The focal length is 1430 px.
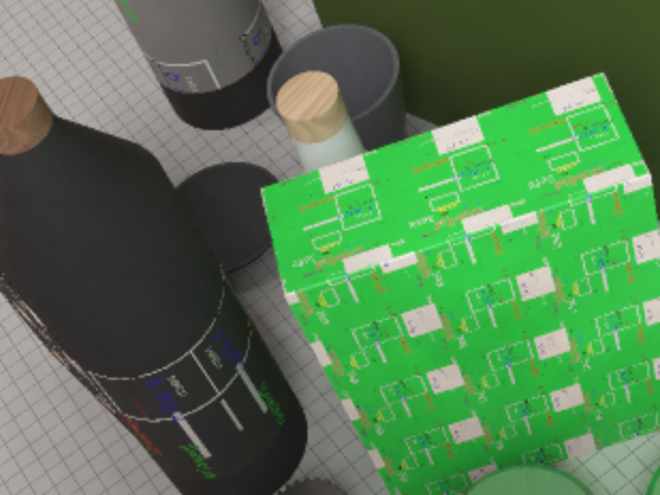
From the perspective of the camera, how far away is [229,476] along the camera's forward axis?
78.4cm

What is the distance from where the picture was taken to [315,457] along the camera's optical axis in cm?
82.1

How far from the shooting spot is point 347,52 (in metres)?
0.899

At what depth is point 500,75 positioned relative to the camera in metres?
0.837

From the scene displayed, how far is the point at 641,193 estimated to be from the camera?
606 mm

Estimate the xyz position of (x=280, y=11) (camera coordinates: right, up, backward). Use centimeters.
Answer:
(-3.6, 17.2, -104.0)

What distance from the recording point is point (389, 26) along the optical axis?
0.876 m

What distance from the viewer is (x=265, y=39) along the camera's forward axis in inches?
37.79

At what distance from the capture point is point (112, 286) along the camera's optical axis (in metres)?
0.637

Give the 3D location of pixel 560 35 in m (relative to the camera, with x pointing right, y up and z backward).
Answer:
(0.123, 0.114, -0.765)

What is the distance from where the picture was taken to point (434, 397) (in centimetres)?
70.1
